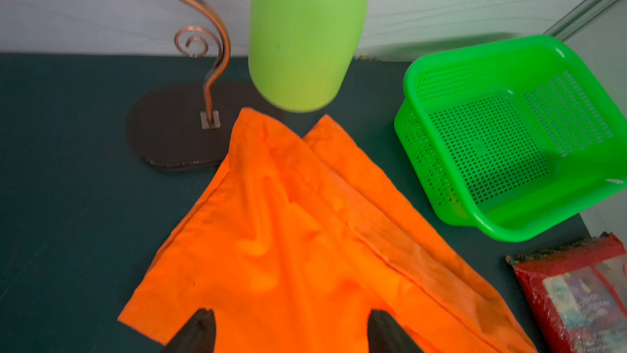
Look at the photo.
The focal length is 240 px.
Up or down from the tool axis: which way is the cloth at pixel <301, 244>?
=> Go down.
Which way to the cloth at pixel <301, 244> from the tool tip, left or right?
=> I'm going with right.
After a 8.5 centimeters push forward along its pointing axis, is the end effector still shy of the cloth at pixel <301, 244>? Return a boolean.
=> true
